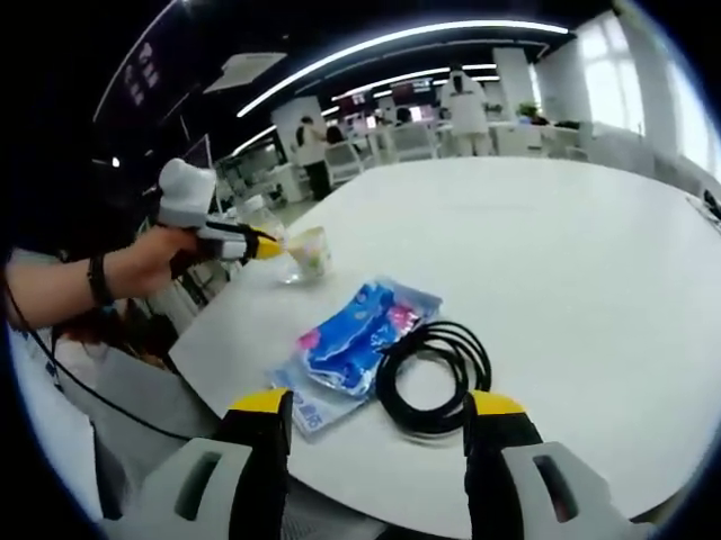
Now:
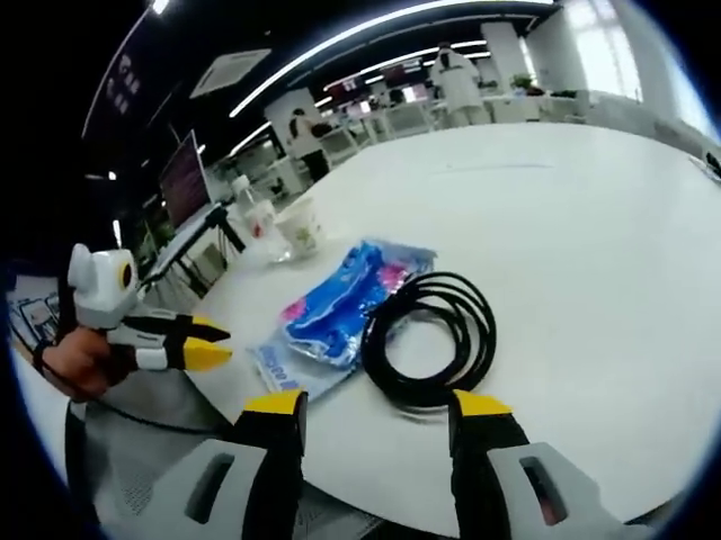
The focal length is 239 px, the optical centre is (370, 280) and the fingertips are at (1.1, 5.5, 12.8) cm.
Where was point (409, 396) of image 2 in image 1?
[416, 424]
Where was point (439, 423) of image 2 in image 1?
[443, 447]
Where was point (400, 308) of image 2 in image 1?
[410, 349]
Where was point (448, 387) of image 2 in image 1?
[449, 418]
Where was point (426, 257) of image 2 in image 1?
[433, 302]
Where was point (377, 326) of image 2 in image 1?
[390, 363]
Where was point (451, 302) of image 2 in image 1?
[453, 345]
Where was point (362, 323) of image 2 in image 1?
[376, 359]
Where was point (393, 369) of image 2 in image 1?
[403, 400]
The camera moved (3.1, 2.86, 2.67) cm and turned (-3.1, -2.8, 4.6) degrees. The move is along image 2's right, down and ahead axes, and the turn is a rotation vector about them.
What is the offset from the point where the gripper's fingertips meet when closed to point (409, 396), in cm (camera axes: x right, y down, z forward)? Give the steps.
Match in image 1: (416, 424)
Lens distortion: too large to triangulate
Depth by eye ~ 15.6 cm
Right of the camera ~ 2.8 cm
Down from the camera ~ 8.4 cm
Offset = (right, down, depth) - fingertips = (2.8, 8.4, 15.6) - (1.1, 5.5, 12.8) = (1.7, 2.9, 2.8) cm
Would closing now pinch that exact spot? no
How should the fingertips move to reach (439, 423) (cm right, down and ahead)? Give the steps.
Match in image 1: (443, 447)
Lens distortion: too large to triangulate
Depth by eye ~ 14.3 cm
Right of the camera ~ 4.9 cm
Down from the camera ~ 10.2 cm
Offset = (right, down, depth) - fingertips = (4.9, 10.2, 14.3) - (1.1, 5.5, 12.8) = (3.8, 4.7, 1.5) cm
Would closing now pinch that exact spot? no
